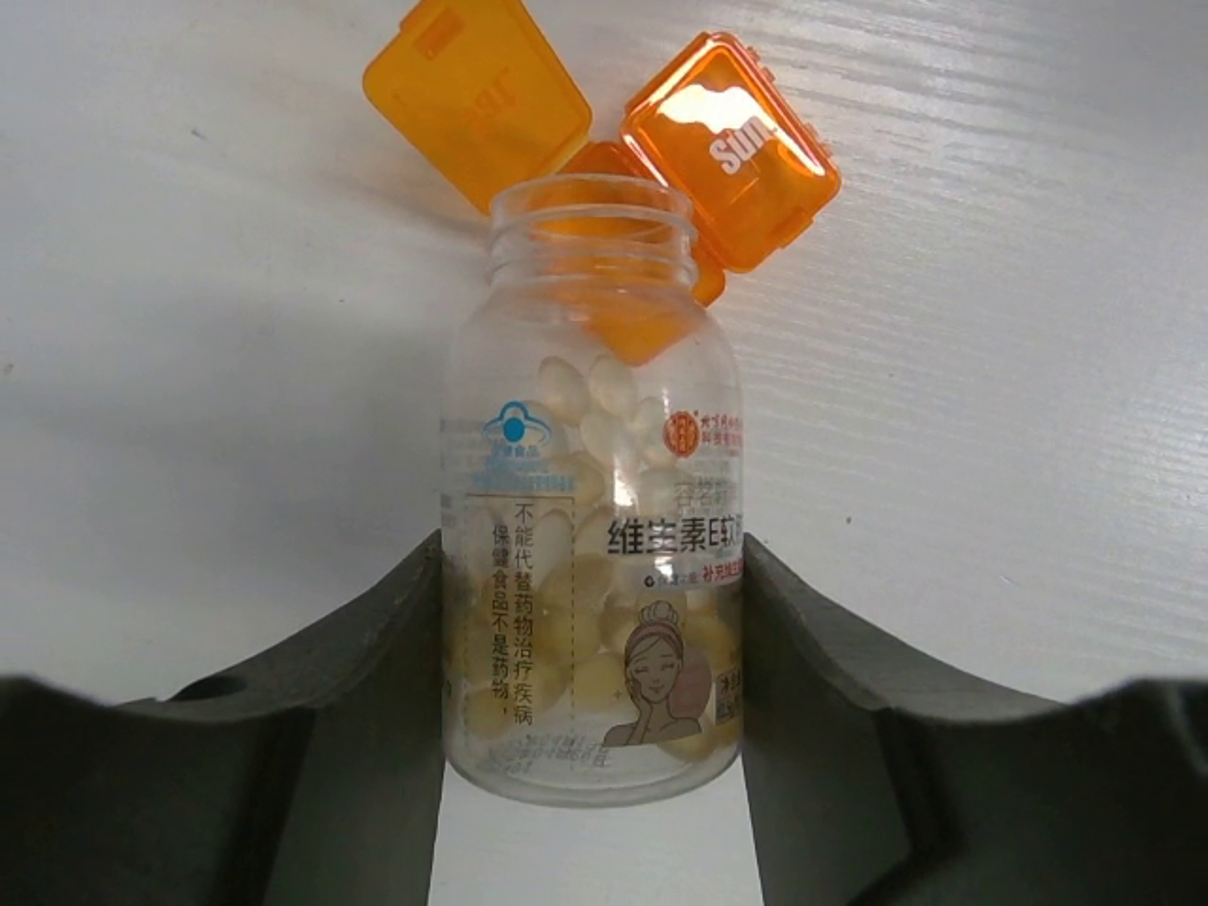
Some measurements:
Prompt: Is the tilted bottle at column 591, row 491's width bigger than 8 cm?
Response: No

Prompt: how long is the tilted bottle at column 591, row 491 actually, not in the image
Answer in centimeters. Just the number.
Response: 9.4

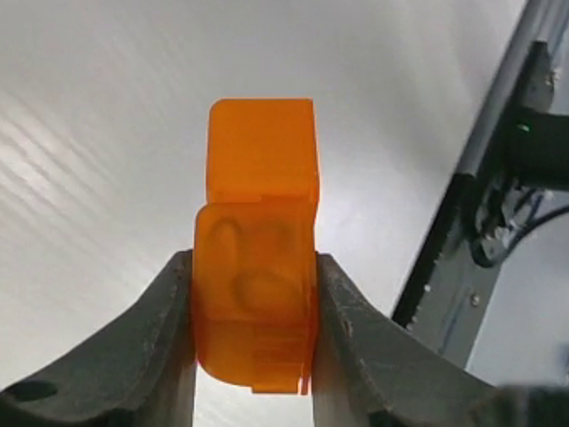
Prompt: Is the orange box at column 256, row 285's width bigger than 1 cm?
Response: Yes

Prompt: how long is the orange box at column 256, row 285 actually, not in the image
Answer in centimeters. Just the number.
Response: 6.2

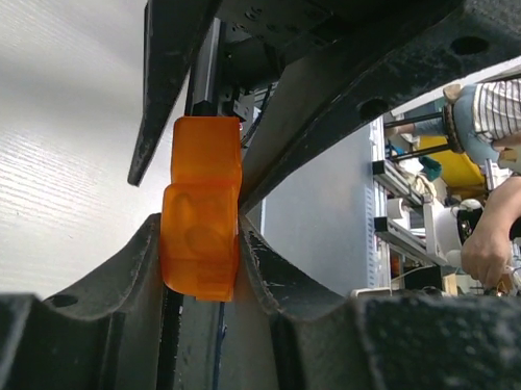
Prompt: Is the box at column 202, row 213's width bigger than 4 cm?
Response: No

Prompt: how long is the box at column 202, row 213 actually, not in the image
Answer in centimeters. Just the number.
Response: 6.3

